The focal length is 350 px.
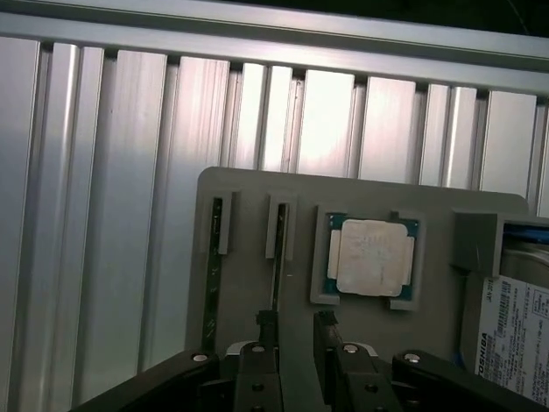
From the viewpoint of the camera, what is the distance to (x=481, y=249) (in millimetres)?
186

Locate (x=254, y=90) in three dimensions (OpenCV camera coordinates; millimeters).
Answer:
(-13, -73, 218)

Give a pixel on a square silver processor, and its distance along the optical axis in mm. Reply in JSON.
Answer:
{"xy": [371, 255], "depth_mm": 198}

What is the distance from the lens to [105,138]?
0.706ft

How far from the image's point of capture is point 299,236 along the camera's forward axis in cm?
20.9

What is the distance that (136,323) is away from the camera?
0.699 feet

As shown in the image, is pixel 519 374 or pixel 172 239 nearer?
pixel 519 374

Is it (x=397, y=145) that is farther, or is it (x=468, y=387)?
(x=397, y=145)

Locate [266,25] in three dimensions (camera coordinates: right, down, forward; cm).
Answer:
(-0.5, -11.3, 21.7)

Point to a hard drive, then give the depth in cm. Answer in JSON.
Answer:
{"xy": [520, 332], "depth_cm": 15.9}

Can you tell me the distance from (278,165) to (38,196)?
0.498 ft

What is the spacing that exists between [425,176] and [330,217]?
71 millimetres

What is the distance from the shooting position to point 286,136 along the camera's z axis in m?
0.22

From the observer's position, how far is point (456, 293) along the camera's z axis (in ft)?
0.70

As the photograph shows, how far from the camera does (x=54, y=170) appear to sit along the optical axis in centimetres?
21.3

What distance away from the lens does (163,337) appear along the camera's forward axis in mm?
213

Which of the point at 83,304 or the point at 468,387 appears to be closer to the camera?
the point at 468,387

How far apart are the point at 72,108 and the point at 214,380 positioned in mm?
195

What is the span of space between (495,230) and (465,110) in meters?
0.09
